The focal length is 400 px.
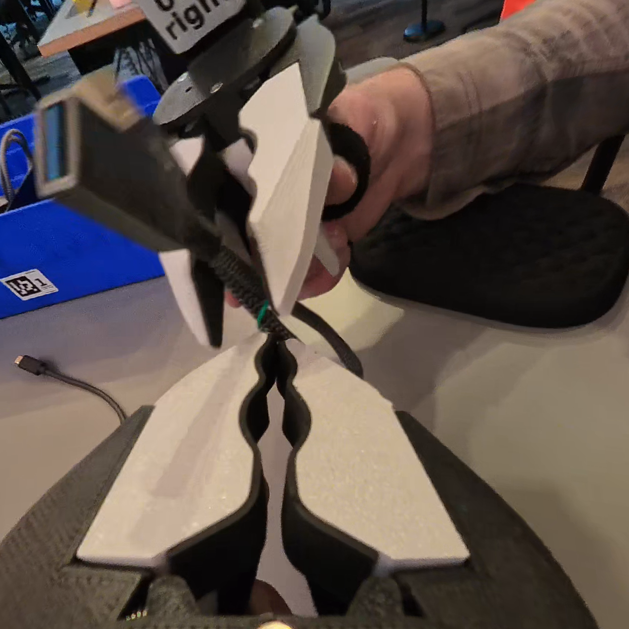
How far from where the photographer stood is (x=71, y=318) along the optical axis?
0.369 m

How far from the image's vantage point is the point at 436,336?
0.934 ft

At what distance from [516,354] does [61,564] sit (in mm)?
268

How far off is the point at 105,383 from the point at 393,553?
309 mm

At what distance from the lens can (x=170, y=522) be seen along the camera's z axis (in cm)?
6.2

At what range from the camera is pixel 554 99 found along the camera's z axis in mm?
300

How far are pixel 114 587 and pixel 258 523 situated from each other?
0.086ft

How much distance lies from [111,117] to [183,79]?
5.79 inches

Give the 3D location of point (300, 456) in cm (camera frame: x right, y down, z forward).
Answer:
(-0.3, 2.9, 7.7)

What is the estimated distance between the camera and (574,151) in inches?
13.01

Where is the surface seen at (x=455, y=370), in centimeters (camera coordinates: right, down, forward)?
(8.9, 3.9, 26.4)

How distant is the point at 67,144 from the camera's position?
66 mm

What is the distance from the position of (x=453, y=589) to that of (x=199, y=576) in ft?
0.131

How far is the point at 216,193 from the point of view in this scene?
0.537 ft

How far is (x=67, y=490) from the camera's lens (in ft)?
0.216

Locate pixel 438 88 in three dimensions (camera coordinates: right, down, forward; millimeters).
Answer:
(73, -134, 279)

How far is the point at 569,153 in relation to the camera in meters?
0.331
